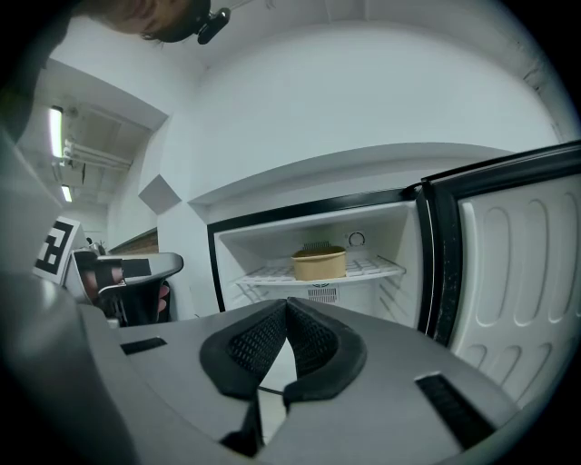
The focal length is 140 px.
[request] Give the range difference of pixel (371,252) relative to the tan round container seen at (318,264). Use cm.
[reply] 12.3 centimetres
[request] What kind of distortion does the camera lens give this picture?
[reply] Wide-angle fisheye distortion, with dark corners
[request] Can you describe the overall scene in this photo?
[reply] A gripper with dark, textured fingers points toward an open refrigerator or freezer compartment with a white interior. A tan round container sits on a wire shelf inside, and the door is swung open to the right. White walls surround it, and another device with a black-and-white square marker is visible at the left.
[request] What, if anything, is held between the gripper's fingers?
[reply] Nothing
